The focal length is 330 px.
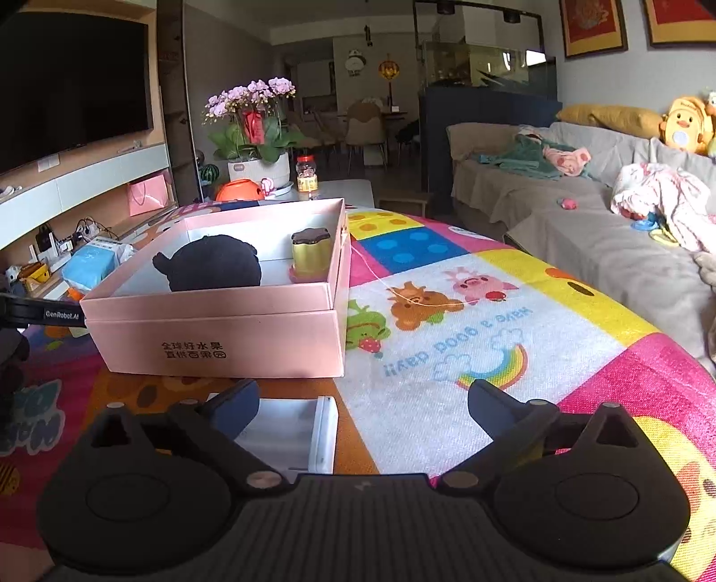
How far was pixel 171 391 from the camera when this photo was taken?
7.87 inches

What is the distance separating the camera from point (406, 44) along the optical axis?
13.058ft

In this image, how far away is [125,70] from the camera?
4.760 ft

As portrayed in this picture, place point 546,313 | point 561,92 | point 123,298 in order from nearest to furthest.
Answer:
point 123,298 < point 546,313 < point 561,92

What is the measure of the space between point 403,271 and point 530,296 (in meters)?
0.123

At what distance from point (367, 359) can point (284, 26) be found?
5967 mm

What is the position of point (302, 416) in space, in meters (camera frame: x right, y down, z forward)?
(-0.032, 0.061, 0.167)

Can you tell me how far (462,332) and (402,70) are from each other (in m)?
5.380

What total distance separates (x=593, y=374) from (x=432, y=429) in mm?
113

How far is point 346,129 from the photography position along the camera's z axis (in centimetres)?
358.7

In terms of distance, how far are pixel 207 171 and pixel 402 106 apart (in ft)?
8.718

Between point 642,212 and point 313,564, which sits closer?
point 313,564

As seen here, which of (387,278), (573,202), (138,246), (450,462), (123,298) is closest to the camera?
(450,462)

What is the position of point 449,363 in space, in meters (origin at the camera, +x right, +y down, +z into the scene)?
(0.057, 0.041, 0.209)

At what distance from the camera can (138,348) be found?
0.647ft

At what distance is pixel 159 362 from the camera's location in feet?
0.668

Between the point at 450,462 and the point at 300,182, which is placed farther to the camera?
the point at 300,182

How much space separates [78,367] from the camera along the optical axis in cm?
21.9

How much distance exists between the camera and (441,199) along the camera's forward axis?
6.867 ft

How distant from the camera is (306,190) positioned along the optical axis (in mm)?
1238

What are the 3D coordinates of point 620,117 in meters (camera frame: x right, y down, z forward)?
(1.135, -0.809, 0.965)

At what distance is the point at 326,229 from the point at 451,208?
1922 mm

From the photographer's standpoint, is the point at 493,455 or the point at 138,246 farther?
the point at 138,246
